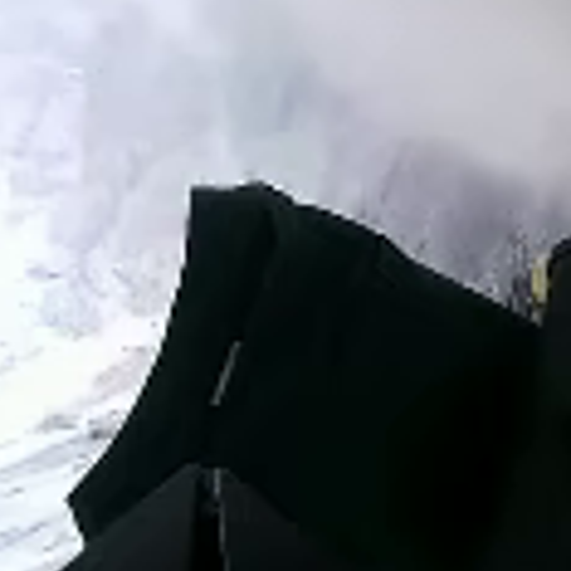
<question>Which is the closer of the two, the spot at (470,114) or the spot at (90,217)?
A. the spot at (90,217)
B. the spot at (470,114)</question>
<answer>A</answer>
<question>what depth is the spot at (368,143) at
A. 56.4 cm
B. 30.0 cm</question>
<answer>A</answer>
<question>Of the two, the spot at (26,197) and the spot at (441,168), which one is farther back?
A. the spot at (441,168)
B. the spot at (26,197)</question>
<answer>A</answer>
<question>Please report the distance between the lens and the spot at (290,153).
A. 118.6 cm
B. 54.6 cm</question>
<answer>B</answer>
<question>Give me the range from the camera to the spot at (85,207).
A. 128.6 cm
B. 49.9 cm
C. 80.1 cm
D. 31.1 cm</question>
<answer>B</answer>
